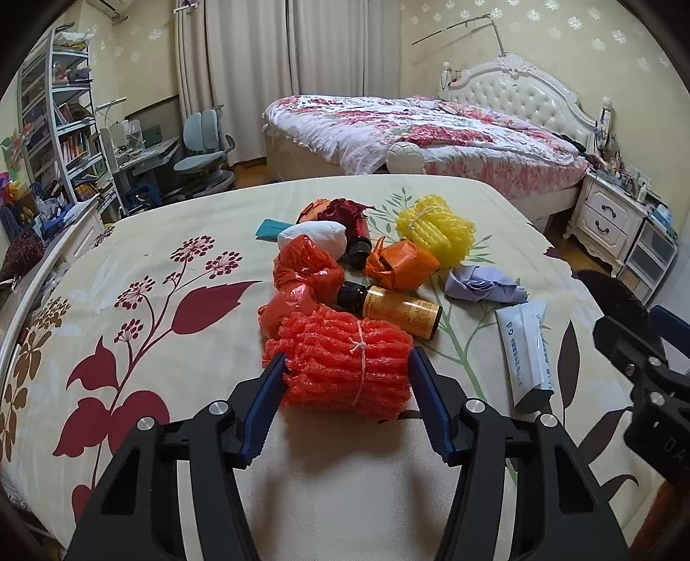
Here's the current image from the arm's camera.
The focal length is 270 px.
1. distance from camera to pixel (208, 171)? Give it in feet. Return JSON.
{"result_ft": 7.1}
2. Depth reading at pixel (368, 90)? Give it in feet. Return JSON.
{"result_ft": 8.1}
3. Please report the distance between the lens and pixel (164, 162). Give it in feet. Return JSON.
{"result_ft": 4.8}
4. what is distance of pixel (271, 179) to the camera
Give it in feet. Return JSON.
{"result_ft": 7.3}
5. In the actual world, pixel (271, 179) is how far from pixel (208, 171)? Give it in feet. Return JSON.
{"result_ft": 2.3}
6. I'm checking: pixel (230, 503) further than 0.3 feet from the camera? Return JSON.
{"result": false}
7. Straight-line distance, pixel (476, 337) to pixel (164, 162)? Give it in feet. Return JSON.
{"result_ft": 7.2}
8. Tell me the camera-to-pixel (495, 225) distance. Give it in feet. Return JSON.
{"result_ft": 1.0}
